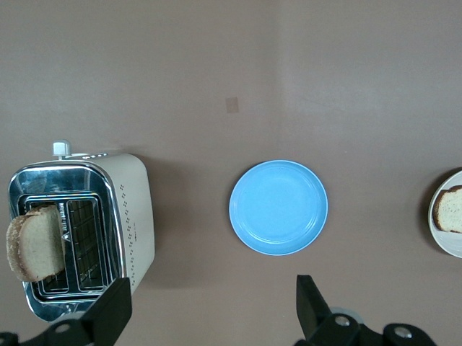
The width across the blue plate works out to 20.0 cm.
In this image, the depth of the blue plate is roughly 57.6 cm.
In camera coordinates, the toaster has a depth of 45.8 cm.
